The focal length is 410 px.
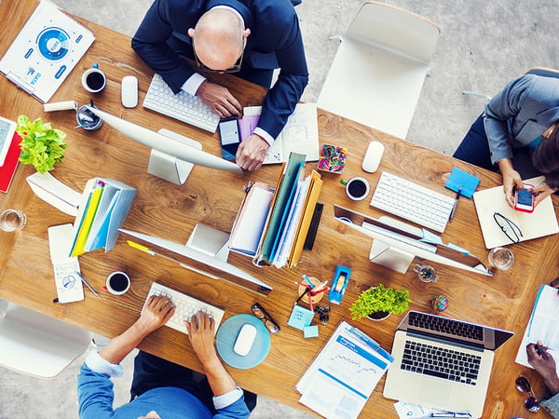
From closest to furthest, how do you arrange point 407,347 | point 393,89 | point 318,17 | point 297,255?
point 297,255 → point 407,347 → point 393,89 → point 318,17

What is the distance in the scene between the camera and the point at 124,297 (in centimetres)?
162

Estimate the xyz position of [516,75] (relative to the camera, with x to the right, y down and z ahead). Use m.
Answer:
(1.57, -0.89, 2.75)

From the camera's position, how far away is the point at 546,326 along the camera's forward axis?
1722 millimetres

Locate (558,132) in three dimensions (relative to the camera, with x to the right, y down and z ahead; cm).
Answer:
(105, -29, 156)

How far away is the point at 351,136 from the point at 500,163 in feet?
2.27

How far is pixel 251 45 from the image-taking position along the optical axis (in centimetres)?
166

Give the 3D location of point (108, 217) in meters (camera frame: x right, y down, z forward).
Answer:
(-0.59, 0.03, 1.38)

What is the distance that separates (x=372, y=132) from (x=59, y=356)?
65.6 inches

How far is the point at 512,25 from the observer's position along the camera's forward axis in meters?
2.76

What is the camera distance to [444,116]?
269cm

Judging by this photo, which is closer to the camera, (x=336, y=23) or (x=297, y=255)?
(x=297, y=255)

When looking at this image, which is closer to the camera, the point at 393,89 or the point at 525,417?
the point at 525,417

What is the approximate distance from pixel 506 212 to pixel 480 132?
55 centimetres

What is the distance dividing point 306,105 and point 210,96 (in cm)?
41

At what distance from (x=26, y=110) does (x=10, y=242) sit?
55cm

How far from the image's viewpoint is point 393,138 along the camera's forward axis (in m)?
1.74

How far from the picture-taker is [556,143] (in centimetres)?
156

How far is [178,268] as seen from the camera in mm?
1646

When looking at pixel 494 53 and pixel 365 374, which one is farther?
pixel 494 53

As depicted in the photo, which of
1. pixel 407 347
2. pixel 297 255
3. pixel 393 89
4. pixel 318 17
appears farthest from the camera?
pixel 318 17

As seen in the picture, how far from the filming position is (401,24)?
1899mm

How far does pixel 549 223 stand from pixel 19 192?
2189mm
